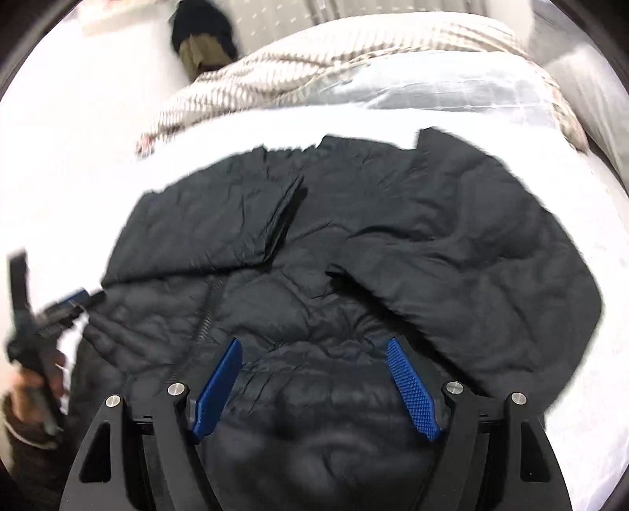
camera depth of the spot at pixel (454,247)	17.3 centimeters.
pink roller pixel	No pink roller in view.
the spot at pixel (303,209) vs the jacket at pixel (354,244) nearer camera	The jacket at pixel (354,244).
